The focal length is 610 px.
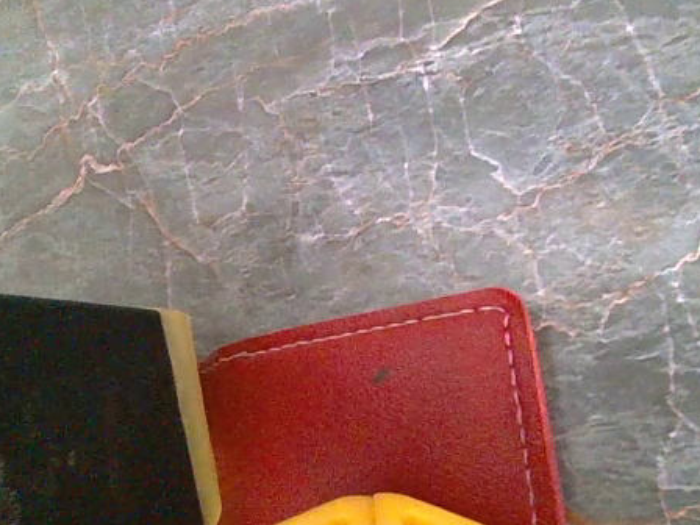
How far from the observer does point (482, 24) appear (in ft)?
0.313

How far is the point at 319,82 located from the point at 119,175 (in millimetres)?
45

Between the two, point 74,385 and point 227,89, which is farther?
point 227,89

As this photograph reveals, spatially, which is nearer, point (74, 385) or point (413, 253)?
point (74, 385)

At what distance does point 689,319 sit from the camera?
3.06 inches

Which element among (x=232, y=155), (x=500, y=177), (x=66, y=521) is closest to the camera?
(x=66, y=521)

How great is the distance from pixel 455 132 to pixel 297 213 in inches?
1.15

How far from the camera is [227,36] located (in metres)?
0.116

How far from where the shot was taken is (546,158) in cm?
8.8

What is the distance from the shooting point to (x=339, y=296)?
0.098 metres

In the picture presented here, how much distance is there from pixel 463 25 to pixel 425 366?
0.053 m

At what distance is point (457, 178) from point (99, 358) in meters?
0.056

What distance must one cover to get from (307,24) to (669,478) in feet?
0.299

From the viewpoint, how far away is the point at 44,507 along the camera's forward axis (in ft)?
0.211

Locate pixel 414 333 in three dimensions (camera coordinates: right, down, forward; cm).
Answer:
(1.0, 1.1, 9.1)

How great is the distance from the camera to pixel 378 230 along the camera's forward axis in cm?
9.7

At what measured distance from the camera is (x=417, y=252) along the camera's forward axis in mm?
94

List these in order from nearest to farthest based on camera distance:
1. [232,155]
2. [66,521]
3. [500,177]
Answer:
1. [66,521]
2. [500,177]
3. [232,155]

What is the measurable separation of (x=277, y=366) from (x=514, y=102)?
55 millimetres

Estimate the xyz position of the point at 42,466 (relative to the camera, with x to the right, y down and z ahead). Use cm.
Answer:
(-3.3, 2.2, 6.5)

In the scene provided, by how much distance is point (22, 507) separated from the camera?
0.062m

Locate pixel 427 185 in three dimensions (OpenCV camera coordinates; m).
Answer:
(0.012, -0.012, 0.095)
